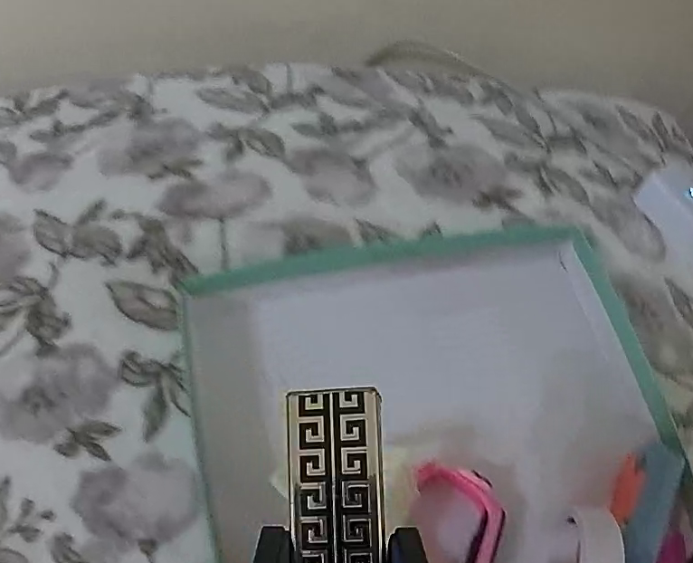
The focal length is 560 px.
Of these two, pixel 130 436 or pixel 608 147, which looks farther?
pixel 608 147

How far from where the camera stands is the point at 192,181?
35.9 centimetres

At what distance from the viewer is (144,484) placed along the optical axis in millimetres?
243

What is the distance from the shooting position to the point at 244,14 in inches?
17.13

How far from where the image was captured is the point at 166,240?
0.327 meters

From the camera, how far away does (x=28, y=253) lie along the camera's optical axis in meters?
0.321

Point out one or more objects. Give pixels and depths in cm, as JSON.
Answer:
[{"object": "lighter", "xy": [338, 559], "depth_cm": 10.5}, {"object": "box", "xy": [626, 342], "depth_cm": 28.0}]

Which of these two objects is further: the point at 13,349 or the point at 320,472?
the point at 13,349

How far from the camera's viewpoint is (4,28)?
0.402m

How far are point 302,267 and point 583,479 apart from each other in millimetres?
183

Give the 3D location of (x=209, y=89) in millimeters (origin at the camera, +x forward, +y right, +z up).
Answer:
(422, -107, 159)

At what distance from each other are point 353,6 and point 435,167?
0.176 m

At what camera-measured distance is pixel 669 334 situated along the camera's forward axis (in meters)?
0.316

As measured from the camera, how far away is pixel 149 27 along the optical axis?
1.414 ft

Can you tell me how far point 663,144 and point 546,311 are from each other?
0.257 m

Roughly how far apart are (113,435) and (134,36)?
0.354 m

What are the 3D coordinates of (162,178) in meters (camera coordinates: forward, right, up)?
(0.359, -0.122, 0.073)

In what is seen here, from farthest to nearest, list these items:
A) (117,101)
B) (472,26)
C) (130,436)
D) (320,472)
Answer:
(472,26), (117,101), (130,436), (320,472)
